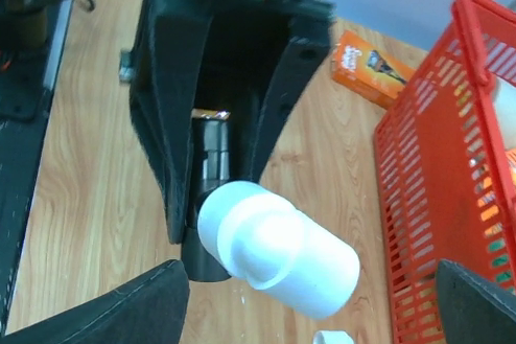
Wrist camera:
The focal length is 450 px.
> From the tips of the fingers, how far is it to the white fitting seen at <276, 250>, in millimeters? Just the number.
12
